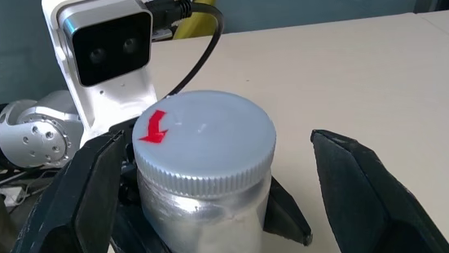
the ribbed grey round cap measured width (cm): 5.2
the red arrow depth value (cm): 12.3
